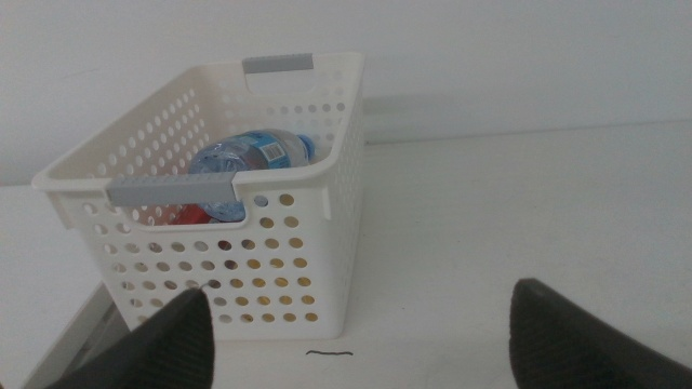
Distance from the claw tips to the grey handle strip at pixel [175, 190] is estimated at 17.6 centimeters.
